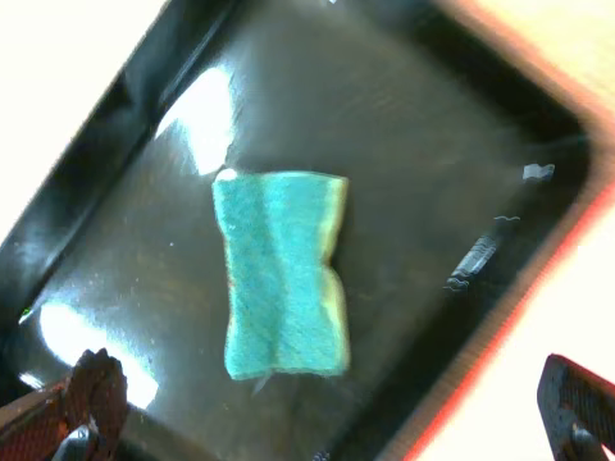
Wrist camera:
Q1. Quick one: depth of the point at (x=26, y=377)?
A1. 21.7cm.

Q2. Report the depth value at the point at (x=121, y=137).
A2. 19.8cm.

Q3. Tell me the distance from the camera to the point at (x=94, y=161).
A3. 19.6cm.

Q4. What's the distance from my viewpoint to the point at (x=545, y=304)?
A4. 20.5cm.

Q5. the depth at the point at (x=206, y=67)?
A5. 20.0cm.

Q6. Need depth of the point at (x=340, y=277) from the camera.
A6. 20.8cm.

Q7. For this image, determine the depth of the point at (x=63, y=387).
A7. 7.9cm.

